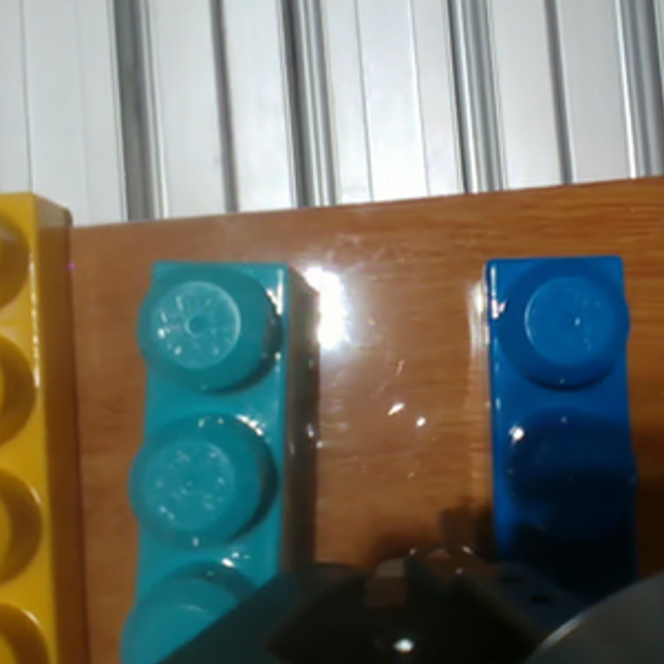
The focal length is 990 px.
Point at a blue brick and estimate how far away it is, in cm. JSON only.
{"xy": [559, 314], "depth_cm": 20.5}
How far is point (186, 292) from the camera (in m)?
0.206
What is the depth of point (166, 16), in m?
0.270
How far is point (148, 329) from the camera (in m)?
0.207
